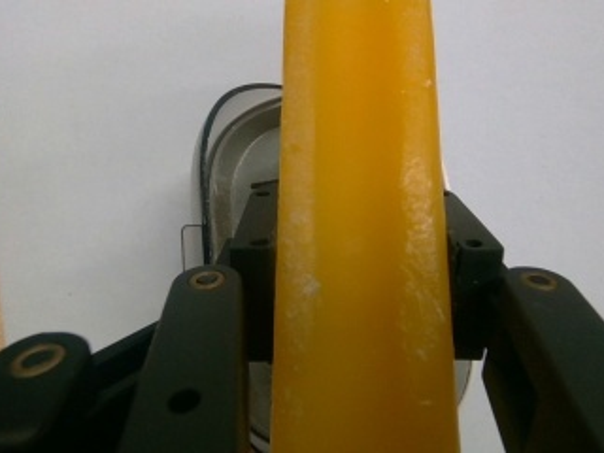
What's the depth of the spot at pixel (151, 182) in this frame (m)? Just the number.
0.180
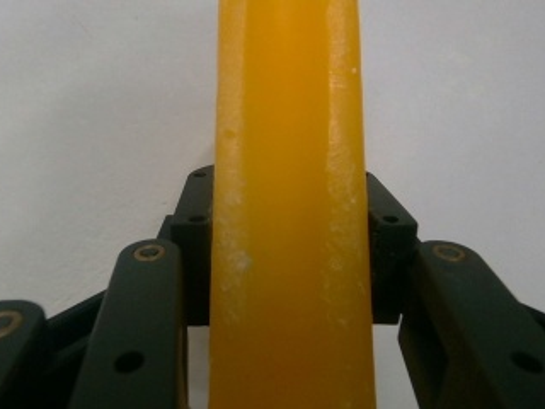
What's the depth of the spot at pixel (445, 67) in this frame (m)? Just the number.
0.166
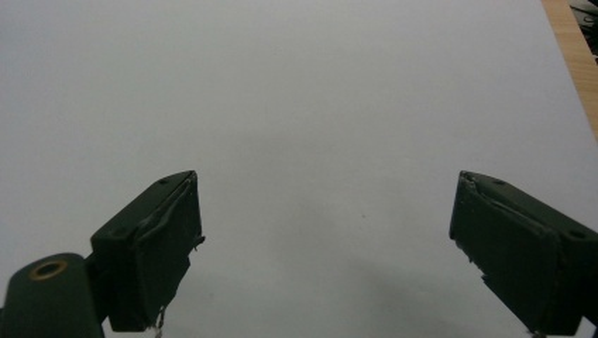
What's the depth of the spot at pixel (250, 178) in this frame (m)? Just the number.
0.163
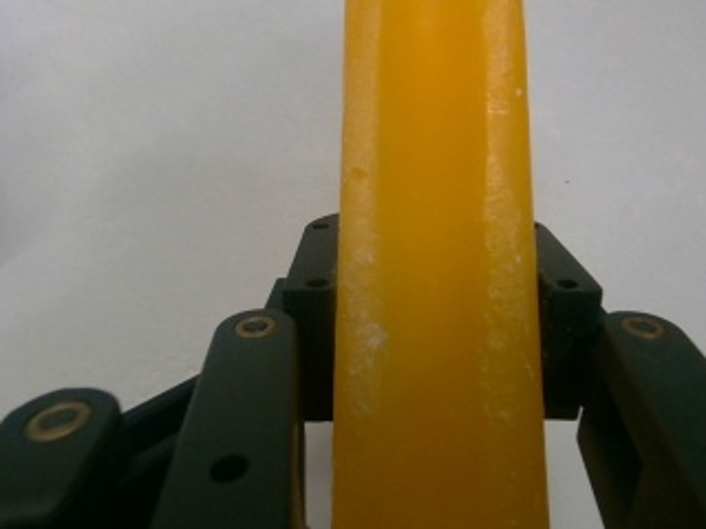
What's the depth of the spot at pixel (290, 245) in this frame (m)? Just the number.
0.170
